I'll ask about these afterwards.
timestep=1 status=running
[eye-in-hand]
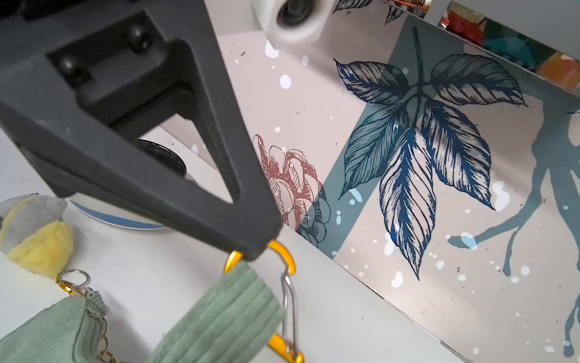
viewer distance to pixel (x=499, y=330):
53.7 centimeters
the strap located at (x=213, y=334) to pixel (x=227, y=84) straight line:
7.1 centimeters
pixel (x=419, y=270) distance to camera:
57.0 centimeters
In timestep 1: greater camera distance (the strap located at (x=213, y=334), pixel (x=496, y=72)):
Pixel (x=496, y=72)
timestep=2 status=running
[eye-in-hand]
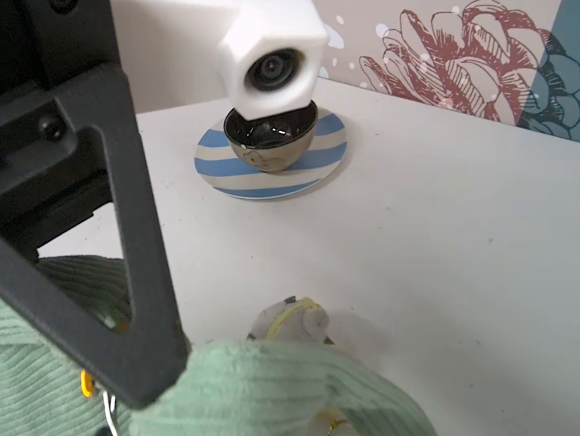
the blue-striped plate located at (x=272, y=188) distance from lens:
51.7 centimeters
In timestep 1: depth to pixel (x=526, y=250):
50.3 centimeters
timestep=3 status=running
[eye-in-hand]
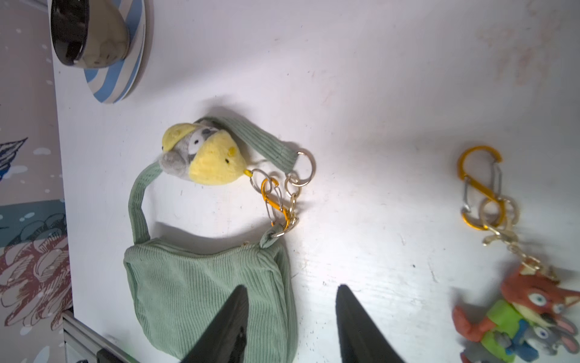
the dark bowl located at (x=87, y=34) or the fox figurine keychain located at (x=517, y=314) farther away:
The dark bowl
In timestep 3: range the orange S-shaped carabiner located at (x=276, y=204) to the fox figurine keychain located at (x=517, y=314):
18.2 centimeters
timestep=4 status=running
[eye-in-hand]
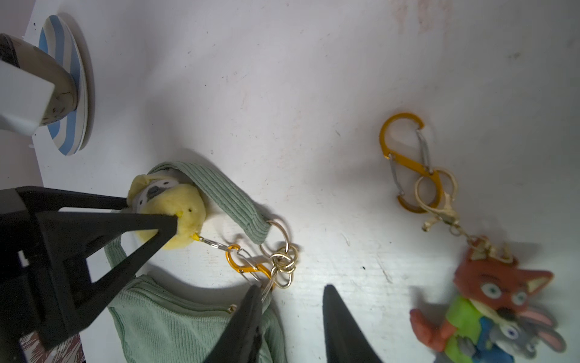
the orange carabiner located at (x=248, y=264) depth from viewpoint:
18.6 centimeters
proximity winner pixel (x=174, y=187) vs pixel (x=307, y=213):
Pixel (x=307, y=213)
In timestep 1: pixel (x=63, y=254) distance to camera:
34.0 centimeters
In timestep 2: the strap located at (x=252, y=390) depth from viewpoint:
8.5 centimeters
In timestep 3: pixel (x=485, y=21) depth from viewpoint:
13.2 centimeters
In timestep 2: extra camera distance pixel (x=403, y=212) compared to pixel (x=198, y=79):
34.7 centimeters
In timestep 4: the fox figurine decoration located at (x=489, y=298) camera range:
9.1 centimeters
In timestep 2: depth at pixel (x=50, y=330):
7.7 centimeters
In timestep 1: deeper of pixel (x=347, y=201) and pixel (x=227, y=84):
Pixel (x=347, y=201)
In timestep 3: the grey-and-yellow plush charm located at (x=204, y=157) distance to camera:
18.3 centimeters
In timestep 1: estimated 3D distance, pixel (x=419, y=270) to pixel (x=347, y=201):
16.6 centimeters
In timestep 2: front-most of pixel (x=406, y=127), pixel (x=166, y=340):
Pixel (x=166, y=340)
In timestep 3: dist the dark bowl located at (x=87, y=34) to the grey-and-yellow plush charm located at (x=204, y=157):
23.8 centimeters
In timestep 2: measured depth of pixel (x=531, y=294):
41.4 centimeters
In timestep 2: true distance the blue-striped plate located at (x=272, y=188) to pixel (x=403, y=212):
14.2 centimeters
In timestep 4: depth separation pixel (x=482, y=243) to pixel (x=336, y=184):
4.0 centimeters
